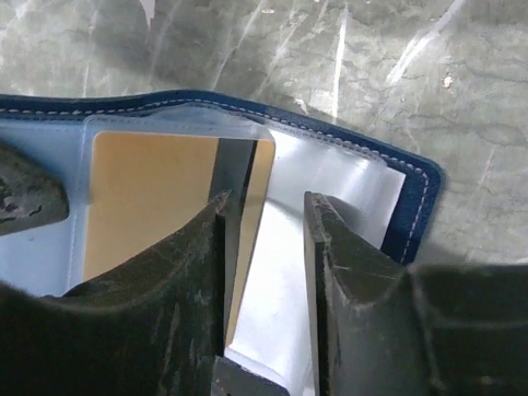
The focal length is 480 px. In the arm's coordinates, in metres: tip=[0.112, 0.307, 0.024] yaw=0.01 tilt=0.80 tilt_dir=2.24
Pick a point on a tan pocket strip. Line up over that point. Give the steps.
Tan pocket strip: pixel (145, 198)
Spot straight below the gripper: (278, 201)
Error right in the image ≈ -0.028 m
Error up in the image ≈ 0.005 m
Image right, in the arm's axes = (cos(yaw), sin(yaw)) = (cos(0.01), sin(0.01)) = (1.000, 0.010)
Image up, in the arm's axes = (-sin(yaw), cos(yaw)) = (-0.010, 1.000)
Move = error right × image right + error up × image up = -0.028 × (1.000, 0.010) + 0.005 × (-0.010, 1.000) = (-0.028, 0.005) m
Goal = tip + move = (0.112, 0.307) + (-0.028, 0.005) = (0.084, 0.312) m
Distance to move = √((-0.028)² + 0.005²) = 0.028 m
Lined up before the move (within 0.02 m)? 0.028 ≥ 0.02, so no
